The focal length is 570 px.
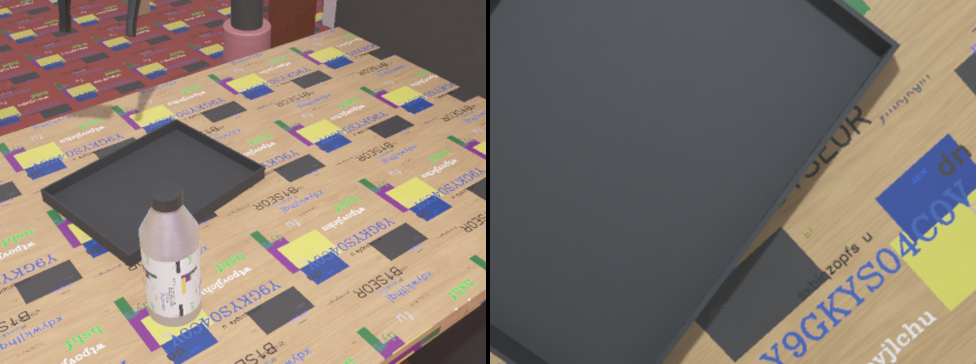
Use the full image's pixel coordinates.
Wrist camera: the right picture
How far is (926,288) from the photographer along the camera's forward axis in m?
0.28

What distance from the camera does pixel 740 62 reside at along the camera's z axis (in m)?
0.28

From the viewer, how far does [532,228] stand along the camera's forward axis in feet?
0.95

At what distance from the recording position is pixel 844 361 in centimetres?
28.6

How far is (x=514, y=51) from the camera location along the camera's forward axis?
0.28 metres

